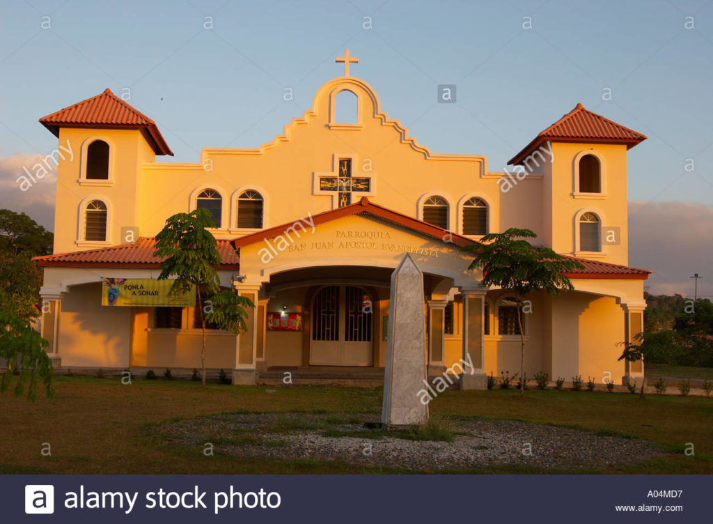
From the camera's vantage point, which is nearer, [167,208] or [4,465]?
[4,465]

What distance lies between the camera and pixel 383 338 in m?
23.1

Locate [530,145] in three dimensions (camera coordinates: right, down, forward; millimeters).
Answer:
(6032, -4026, 24016)

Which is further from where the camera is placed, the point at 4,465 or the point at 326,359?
the point at 326,359

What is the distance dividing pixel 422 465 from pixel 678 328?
27639 mm

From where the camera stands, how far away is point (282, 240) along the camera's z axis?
61.2ft

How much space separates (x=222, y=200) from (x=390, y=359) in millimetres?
13934

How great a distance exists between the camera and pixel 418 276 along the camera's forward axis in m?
10.8

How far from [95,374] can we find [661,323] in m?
29.4

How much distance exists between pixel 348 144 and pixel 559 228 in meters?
7.52

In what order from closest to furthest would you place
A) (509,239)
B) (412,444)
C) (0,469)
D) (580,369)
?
(0,469)
(412,444)
(509,239)
(580,369)

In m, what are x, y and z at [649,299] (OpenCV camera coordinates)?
(30.58, 3.95, 72.06)

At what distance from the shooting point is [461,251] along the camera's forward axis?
18516 mm

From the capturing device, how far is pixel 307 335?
23.1 m

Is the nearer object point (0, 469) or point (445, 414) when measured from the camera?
point (0, 469)

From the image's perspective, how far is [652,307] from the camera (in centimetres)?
6694

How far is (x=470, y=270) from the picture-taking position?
18.4m

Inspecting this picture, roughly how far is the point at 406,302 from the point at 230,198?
44.6 ft

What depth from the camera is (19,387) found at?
18.8 feet

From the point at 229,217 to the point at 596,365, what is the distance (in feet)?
42.2

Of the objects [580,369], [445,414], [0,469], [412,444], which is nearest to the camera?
[0,469]

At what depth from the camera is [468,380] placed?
18797 mm

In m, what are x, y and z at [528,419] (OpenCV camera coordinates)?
(3.37, 3.08, 13.57)
